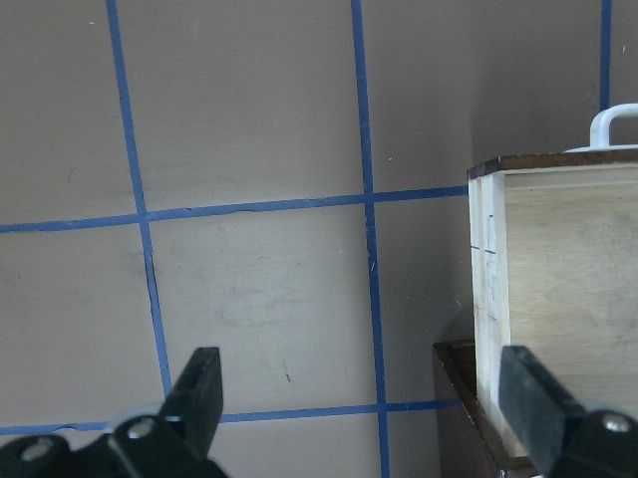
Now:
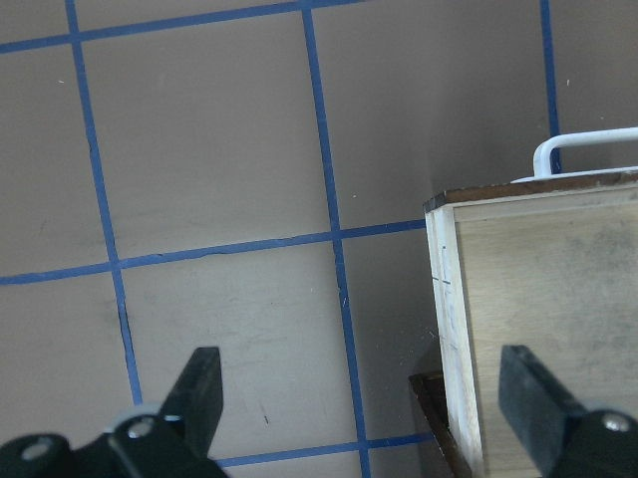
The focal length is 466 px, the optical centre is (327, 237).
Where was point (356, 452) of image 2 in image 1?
[375, 414]
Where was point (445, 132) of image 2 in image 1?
[489, 96]
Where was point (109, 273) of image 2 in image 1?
[136, 225]
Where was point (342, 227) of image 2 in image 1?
[375, 190]
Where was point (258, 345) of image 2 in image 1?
[284, 304]
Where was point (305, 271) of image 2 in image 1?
[335, 233]
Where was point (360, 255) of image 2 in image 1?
[392, 220]
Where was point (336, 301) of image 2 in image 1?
[364, 265]
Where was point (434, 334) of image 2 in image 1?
[461, 303]
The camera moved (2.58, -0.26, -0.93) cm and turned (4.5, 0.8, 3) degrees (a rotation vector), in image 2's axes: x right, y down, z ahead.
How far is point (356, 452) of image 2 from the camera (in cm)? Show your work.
In image 1: (375, 414)
Lens distortion: small
Corrected for the turn = (375, 414) rotated by (-4.5, -0.8, -3) degrees = (380, 454)
Disparity in x = 380 - 356 = 24 px
Pixels from centre = 380 - 327 = 53 px
Depth = (focal length * move right - pixels from centre * move ahead) / disparity = (466 * 2.58 - 53 * (-0.93)) / 24 = (1202.28 - (-49.29)) / 24 = 1251.57 / 24 = 52.1 cm
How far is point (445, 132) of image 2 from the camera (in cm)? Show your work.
In image 1: (489, 96)
Lens distortion: small
Corrected for the turn = (489, 96) rotated by (-4.5, -0.8, -3) degrees = (472, 128)
Disparity in x = 472 - 445 = 27 px
Pixels from centre = 472 - 327 = 145 px
Depth = (focal length * move right - pixels from centre * move ahead) / disparity = (466 * 2.58 - 145 * (-0.93)) / 27 = (1202.28 - (-134.85)) / 27 = 1337.13 / 27 = 49.5 cm
